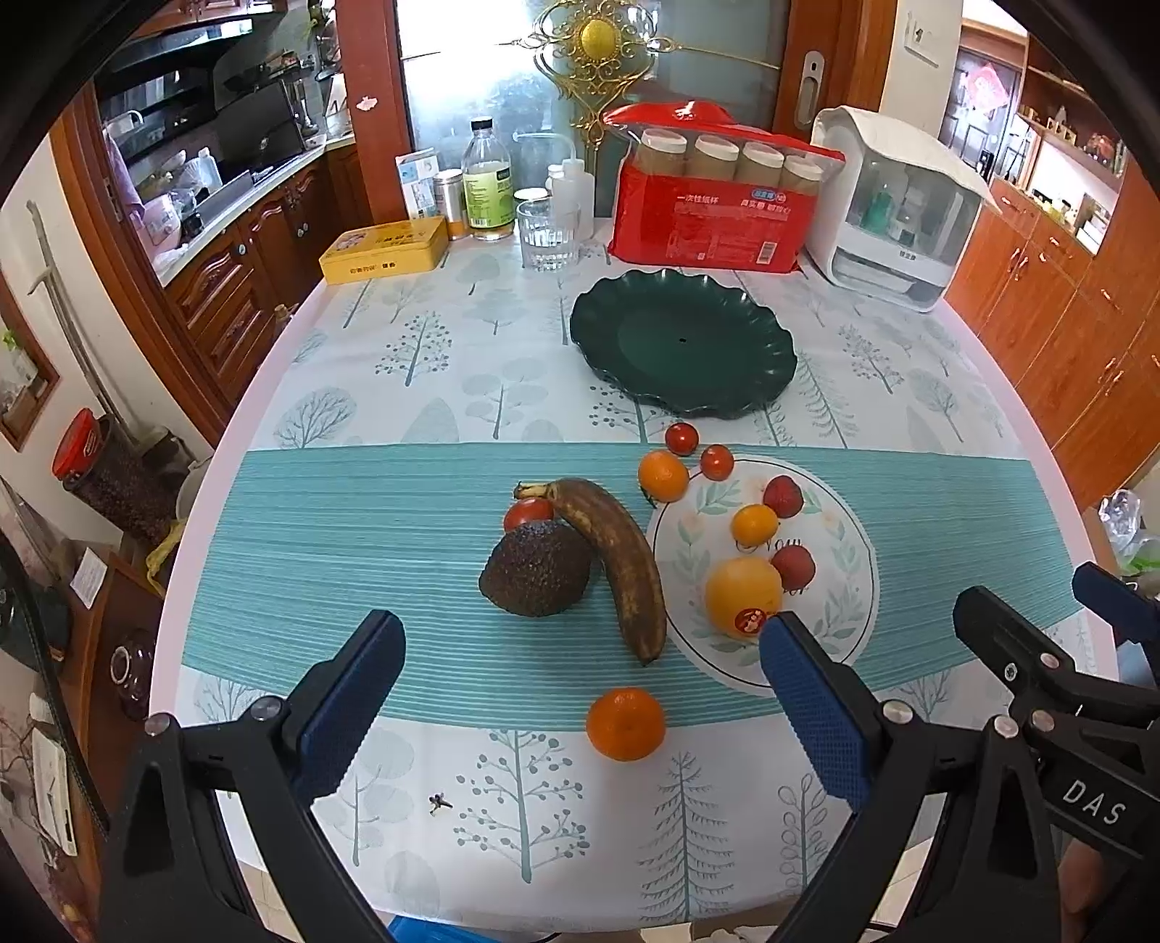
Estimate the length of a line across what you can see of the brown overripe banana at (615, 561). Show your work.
Actual span ≈ 13.1 cm
Edges: (554, 480), (666, 630)
Span in pixels = √((666 − 554)² + (630 − 480)²) = 187 px
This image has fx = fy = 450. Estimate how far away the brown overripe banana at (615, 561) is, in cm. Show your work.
Distance from the camera = focal length × actual span ÷ span in pixels = 450 × 13.1 ÷ 187 = 31.5 cm
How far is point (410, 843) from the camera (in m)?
0.207
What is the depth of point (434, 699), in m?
0.264
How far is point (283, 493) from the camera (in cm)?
35.1
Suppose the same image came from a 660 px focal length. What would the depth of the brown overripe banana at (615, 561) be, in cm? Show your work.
Distance from the camera = focal length × actual span ÷ span in pixels = 660 × 13.1 ÷ 187 = 46.2 cm
